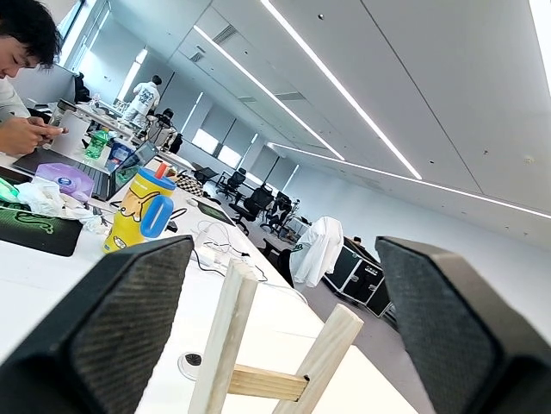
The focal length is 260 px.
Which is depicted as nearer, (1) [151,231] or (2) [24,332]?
(2) [24,332]

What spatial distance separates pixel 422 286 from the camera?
7.0 cm

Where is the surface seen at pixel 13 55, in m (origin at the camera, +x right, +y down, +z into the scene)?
(-0.770, -0.489, 0.725)

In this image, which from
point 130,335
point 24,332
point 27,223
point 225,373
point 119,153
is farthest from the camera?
point 119,153

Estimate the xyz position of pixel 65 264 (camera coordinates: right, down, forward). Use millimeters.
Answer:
(-402, 71, 485)

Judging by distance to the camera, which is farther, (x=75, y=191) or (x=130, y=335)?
(x=75, y=191)

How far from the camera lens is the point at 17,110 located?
0.972m

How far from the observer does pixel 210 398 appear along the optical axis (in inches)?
8.50

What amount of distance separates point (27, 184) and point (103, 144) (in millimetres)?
782

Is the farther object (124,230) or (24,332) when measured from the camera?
(124,230)

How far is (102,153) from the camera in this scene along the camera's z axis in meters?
1.310

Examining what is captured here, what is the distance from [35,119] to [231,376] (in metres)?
1.079

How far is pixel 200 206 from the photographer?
1569mm

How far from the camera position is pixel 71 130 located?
1003mm

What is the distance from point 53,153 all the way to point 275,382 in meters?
1.192

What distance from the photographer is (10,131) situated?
739 mm

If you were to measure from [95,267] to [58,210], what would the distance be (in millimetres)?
719

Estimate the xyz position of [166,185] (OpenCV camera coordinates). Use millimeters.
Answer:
(-255, -91, 579)

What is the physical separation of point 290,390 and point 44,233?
57.4 cm

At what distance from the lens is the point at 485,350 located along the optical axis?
5.0 centimetres

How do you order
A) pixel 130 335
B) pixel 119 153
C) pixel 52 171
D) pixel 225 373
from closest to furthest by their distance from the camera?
pixel 130 335 → pixel 225 373 → pixel 52 171 → pixel 119 153

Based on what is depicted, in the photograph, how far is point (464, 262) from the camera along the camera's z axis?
6.6 cm

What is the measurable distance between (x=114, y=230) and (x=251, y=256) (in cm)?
66.6
